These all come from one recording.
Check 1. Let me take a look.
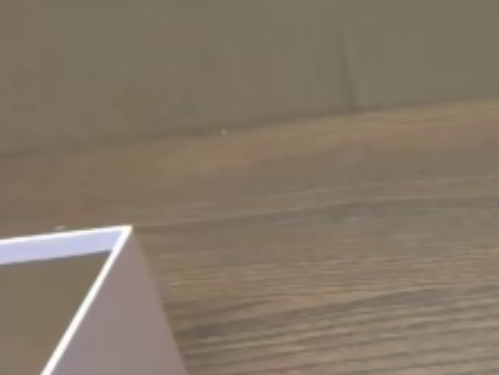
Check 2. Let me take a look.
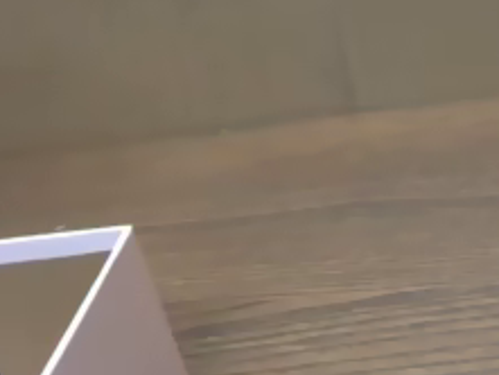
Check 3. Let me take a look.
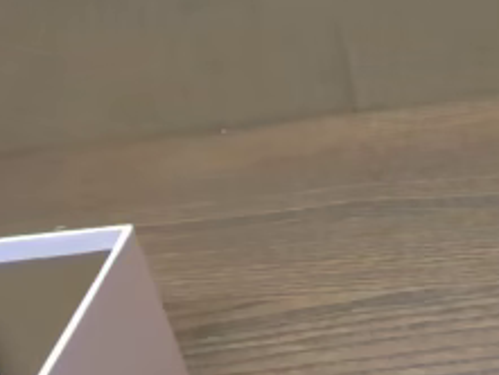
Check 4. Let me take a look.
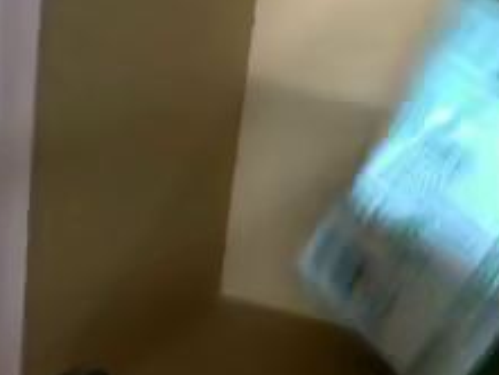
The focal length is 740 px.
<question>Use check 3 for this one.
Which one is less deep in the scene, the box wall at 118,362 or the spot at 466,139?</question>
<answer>box wall at 118,362</answer>
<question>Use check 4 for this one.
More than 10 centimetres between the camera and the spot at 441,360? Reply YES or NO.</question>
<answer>YES</answer>
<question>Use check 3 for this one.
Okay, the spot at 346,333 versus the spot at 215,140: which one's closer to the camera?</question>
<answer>spot at 346,333</answer>
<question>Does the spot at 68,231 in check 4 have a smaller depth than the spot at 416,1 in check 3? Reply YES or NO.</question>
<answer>YES</answer>
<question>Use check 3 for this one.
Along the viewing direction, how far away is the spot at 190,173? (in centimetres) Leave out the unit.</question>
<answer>60.7</answer>
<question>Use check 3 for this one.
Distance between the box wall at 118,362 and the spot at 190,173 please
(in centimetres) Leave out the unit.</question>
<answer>31.8</answer>
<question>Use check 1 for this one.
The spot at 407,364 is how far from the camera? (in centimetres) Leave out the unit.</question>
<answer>35.7</answer>
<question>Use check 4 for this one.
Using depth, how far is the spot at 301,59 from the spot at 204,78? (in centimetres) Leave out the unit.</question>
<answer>3.1</answer>
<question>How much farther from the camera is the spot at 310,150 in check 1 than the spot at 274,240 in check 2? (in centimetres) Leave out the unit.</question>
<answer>10.4</answer>
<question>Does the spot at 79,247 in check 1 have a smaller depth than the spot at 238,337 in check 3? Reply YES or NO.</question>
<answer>YES</answer>
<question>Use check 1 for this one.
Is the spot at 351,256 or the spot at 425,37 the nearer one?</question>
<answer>spot at 351,256</answer>
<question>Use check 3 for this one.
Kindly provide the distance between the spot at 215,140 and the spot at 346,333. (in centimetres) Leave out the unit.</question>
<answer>30.4</answer>
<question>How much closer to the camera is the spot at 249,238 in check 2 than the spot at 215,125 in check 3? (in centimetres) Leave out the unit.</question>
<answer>17.6</answer>
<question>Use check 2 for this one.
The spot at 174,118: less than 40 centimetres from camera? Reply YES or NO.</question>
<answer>NO</answer>
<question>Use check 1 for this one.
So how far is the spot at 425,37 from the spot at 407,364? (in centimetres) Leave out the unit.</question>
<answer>31.8</answer>
